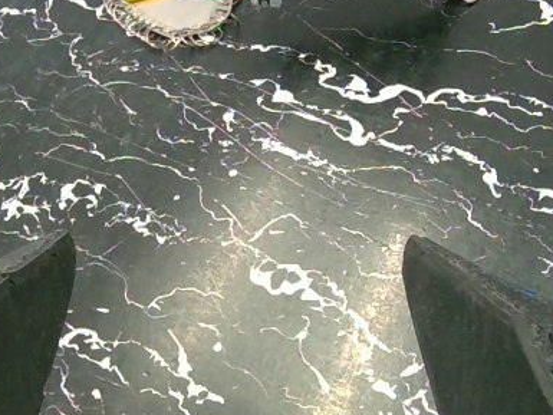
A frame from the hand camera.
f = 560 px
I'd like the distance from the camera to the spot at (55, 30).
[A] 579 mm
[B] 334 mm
[A] 579 mm
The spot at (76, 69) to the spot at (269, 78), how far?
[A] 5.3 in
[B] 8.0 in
[B] 8.0 in
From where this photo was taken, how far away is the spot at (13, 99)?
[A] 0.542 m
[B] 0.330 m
[A] 0.542 m
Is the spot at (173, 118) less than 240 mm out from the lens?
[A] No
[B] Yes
[A] No
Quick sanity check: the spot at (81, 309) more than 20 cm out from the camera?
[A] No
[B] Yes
[B] Yes
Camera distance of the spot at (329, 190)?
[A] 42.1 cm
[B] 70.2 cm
[A] 42.1 cm
